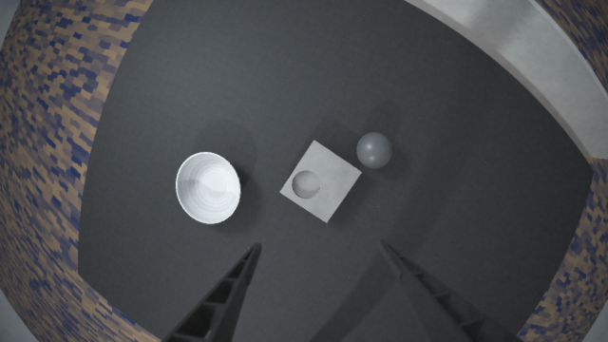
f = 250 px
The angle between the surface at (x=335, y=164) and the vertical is 90 deg.
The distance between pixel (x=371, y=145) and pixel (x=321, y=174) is 10.3 cm.
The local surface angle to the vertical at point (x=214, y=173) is 87 deg.
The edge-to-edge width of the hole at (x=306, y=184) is 5.2 cm.
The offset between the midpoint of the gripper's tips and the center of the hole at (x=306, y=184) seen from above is 2.1 cm.
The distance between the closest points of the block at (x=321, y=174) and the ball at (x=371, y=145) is 1.3 cm.
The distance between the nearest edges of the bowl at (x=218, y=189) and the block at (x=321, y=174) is 7.2 cm.
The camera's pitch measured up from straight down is 6 deg.
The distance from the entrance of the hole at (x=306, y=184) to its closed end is 1.1 cm.
